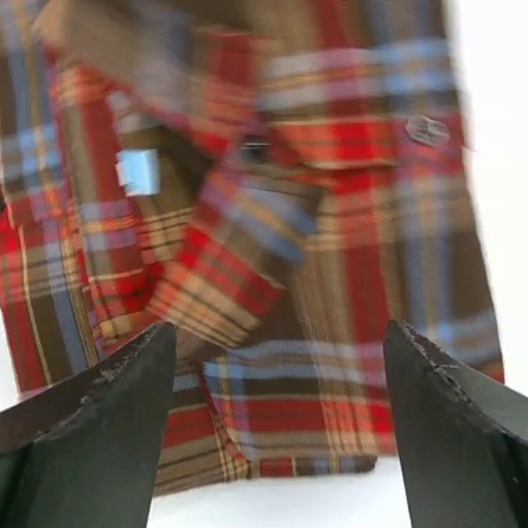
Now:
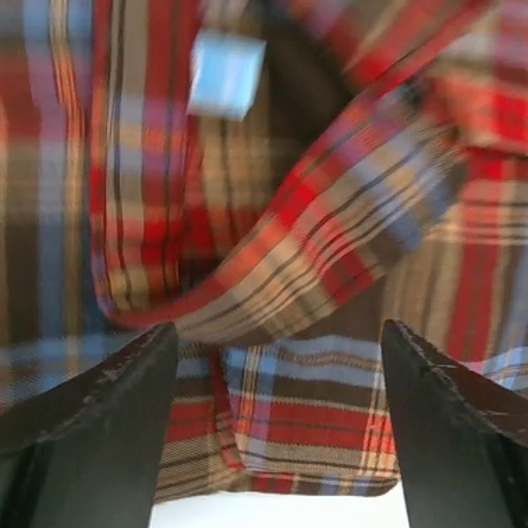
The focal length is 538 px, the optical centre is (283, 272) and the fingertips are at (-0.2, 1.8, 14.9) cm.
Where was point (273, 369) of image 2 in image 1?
[240, 374]
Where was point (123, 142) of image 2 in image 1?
[90, 233]
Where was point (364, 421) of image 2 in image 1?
[319, 406]
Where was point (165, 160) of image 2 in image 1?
[121, 238]
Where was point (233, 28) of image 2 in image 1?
[135, 140]
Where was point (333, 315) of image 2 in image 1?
[262, 324]
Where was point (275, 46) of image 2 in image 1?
[167, 145]
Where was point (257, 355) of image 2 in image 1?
[224, 365]
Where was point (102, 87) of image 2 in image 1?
[71, 200]
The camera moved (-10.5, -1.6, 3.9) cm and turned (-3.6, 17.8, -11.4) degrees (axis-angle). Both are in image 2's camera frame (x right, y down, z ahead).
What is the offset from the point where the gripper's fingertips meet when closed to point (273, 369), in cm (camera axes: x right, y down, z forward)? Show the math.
Same point in image 1: (240, 374)
Lens distortion: small
With the camera's turn undone = (240, 374) rotated by (3.6, -17.8, 11.4) degrees = (46, 318)
Shift in x = 46 - 273 = -227 px
Pixels from centre = 46 - 283 = -237 px
Depth = (focal length · move right - pixels from centre · move ahead) / shift = (538 · (-10.5) - (-237) · 3.9) / (-227) = (-5649 - (-924.3)) / (-227) = -4724.7 / (-227) = 20.8 cm
Right of the camera = (x - centre x) · depth / focal length = (273 - 283) · 20.8 / 538 = -0.4 cm
Down from the camera = (y - centre y) · depth / focal length = (369 - 272) · 20.8 / 538 = 3.8 cm
From the fingertips = (right, down, depth) - fingertips = (-0.4, 3.8, 20.8) - (-0.2, 1.8, 14.9) = (-0.2, 2.0, 5.9) cm
Is that point where the fingertips would close? no
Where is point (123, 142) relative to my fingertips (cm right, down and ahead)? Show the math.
Same point in image 1: (90, 233)
Lens distortion: small
With the camera's turn undone = (90, 233) rotated by (3.6, -17.8, 11.4) degrees = (-114, 125)
Shift in x = -114 - 123 = -237 px
Pixels from centre = -114 - 283 = -397 px
Depth = (focal length · move right - pixels from centre · move ahead) / shift = (538 · (-10.5) - (-397) · 3.9) / (-237) = (-5649 - (-1548.3)) / (-237) = -4100.7 / (-237) = 17.3 cm
Right of the camera = (x - centre x) · depth / focal length = (123 - 283) · 17.3 / 538 = -5.1 cm
Down from the camera = (y - centre y) · depth / focal length = (142 - 272) · 17.3 / 538 = -4.2 cm
From the fingertips = (right, down, depth) - fingertips = (-5.1, -4.2, 17.3) - (-0.2, 1.8, 14.9) = (-4.9, -6.0, 2.4) cm
Is that point where the fingertips would close? no
